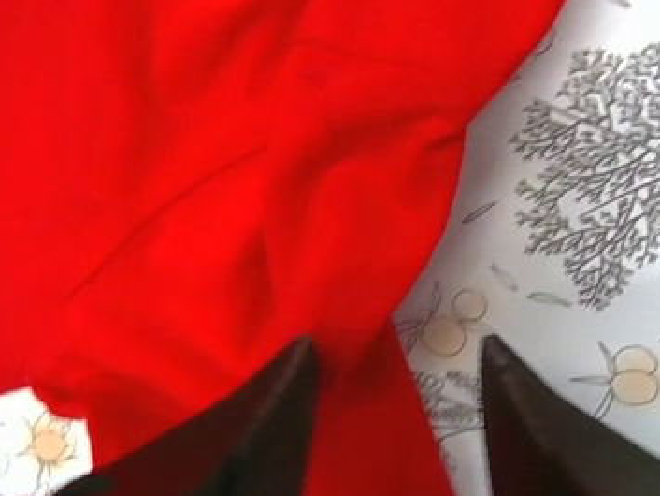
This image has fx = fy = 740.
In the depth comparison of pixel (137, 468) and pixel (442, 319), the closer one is pixel (137, 468).
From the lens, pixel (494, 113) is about 16.7 centimeters away.
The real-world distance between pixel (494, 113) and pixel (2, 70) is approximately 13.8 centimeters.
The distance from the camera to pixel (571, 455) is 8.4 centimeters.
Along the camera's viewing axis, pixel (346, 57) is 14.7 centimeters out.
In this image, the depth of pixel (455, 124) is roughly 14.6 centimeters.
